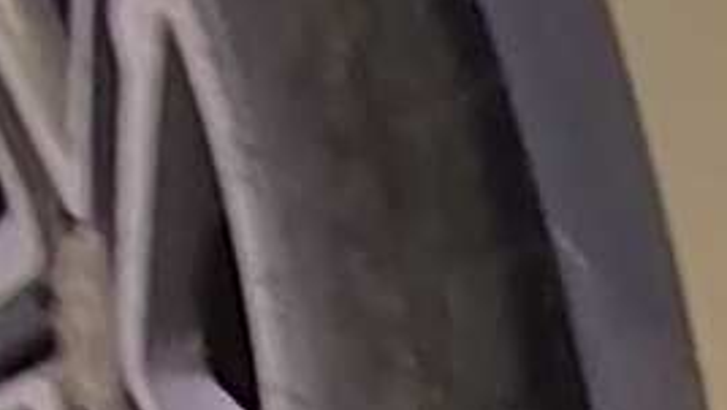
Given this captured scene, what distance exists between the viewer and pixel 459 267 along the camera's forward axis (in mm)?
441

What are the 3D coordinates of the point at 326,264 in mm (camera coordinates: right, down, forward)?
(-9, 15, 459)

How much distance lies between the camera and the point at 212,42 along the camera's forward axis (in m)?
0.498

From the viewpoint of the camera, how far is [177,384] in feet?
2.042

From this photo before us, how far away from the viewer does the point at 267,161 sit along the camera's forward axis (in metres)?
0.483

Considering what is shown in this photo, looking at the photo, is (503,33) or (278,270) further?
(278,270)

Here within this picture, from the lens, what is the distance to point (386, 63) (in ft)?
1.417

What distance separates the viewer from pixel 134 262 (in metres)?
0.617

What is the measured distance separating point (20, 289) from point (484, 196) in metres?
0.376

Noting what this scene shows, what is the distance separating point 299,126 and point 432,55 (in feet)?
0.167

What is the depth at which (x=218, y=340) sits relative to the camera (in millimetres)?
606

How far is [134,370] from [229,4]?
199mm

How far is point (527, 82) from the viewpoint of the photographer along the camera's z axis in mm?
325

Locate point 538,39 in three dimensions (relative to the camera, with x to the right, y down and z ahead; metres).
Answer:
(0.031, -0.029, 0.313)

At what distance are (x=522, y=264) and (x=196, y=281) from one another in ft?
0.646

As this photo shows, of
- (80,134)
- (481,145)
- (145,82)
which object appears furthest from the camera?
(80,134)

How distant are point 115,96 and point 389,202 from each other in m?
0.187

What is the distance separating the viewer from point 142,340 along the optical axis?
0.629 meters

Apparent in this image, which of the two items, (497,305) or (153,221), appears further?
(153,221)

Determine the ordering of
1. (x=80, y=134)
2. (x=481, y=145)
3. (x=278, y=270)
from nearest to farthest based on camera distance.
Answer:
(x=481, y=145), (x=278, y=270), (x=80, y=134)

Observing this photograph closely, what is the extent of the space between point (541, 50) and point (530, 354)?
135mm

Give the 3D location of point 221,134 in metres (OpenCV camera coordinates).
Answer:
(-0.040, -0.020, 0.511)

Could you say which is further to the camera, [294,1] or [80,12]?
[80,12]
